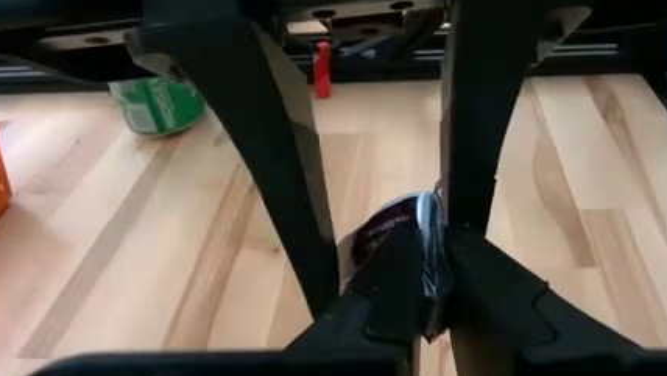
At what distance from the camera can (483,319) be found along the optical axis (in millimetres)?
70

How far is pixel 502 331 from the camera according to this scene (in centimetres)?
6.3

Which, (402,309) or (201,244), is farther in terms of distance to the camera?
(201,244)

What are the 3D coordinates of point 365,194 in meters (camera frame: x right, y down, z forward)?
(0.022, 0.004, 0.342)

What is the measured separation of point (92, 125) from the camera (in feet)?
1.503

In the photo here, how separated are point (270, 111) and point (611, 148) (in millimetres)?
314

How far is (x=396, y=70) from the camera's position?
452 millimetres

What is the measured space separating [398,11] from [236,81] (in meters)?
0.046

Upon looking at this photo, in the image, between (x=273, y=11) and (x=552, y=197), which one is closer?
(x=273, y=11)

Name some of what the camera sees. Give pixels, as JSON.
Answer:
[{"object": "dark-wrapped candy", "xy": [385, 223]}]

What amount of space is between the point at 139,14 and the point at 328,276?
0.251 ft

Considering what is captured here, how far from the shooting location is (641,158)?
332mm

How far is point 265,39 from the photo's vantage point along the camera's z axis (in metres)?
0.112

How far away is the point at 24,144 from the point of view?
44.8cm

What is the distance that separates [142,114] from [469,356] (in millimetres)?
381

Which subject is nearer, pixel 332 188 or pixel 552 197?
pixel 552 197

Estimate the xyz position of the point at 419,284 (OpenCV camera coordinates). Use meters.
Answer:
(0.013, 0.015, 0.077)

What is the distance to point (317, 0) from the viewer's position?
12.0cm
